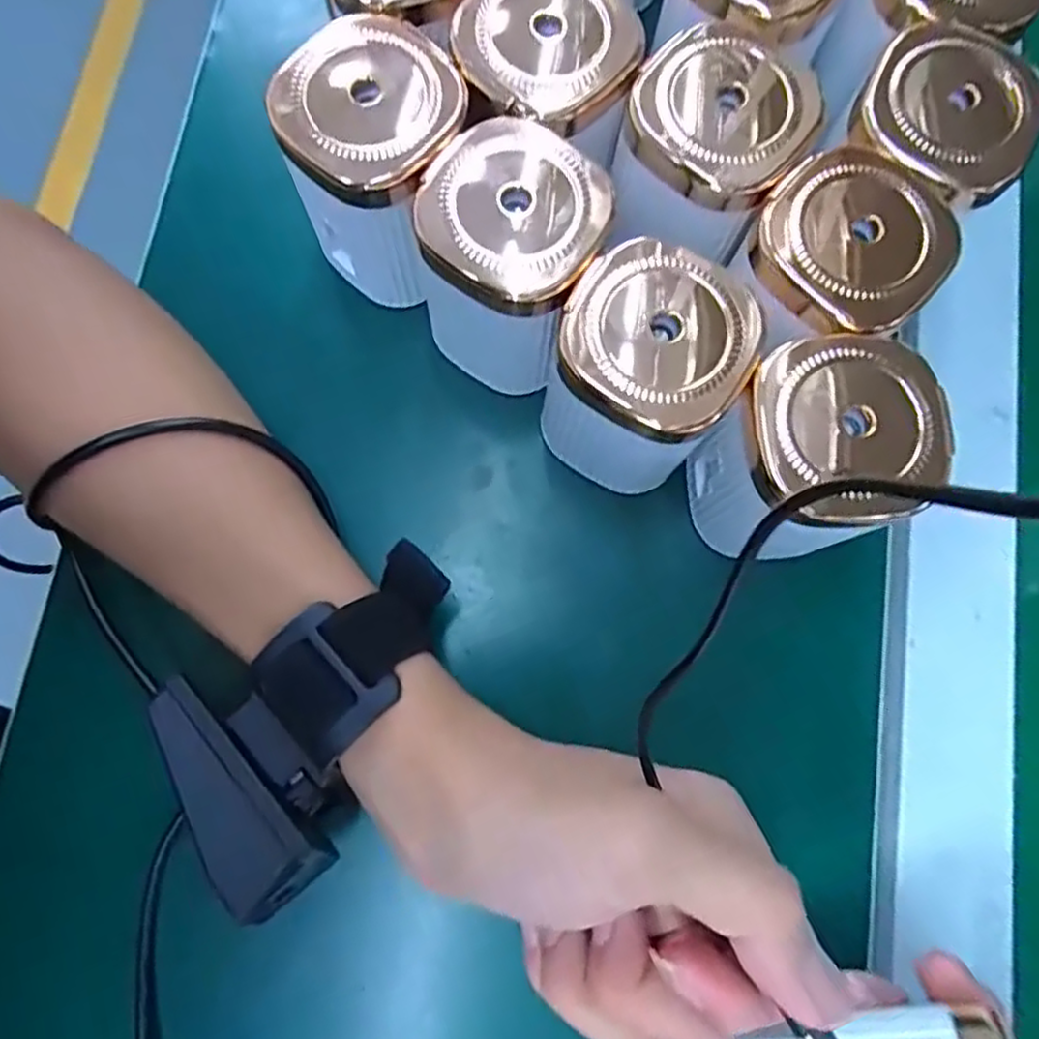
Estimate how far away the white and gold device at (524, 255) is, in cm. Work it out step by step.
Edges: (512, 117), (512, 395)
Actual size ~ 9.3 cm
Apparent size = 395 - 117 = 278 px
Focal length ~ 700 px
Depth = focal length * actual size / apparent size = 700 * 9.3 / 278 = 23.4 cm
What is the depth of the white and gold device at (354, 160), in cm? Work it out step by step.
Edges: (384, 14), (385, 307)
Actual size ~ 9.9 cm
Apparent size = sqrt((385 - 384)**2 + (307 - 14)**2) = 293 px
Depth = focal length * actual size / apparent size = 700 * 9.9 / 293 = 23.7 cm
